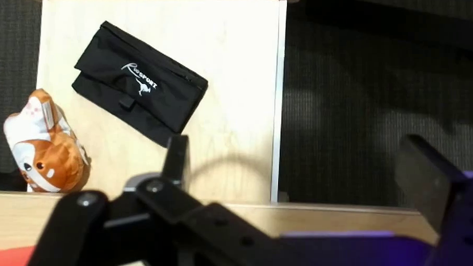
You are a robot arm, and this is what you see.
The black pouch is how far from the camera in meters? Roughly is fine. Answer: 0.51 m.
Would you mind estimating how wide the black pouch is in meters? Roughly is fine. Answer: 0.10 m.
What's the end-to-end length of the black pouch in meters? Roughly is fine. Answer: 0.17 m.
